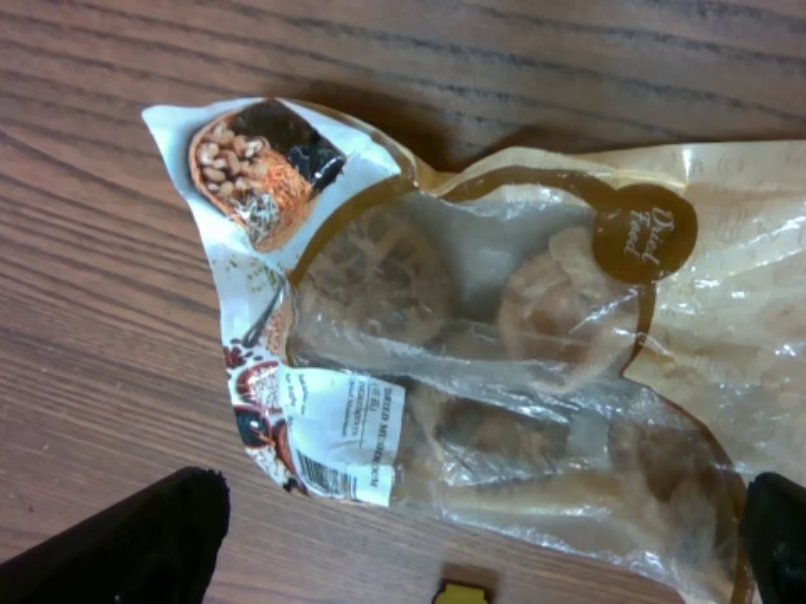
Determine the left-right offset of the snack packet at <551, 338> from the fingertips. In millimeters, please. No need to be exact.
Right: 16 mm
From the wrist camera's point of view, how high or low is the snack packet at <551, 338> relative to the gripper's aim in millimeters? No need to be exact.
Up: 6 mm
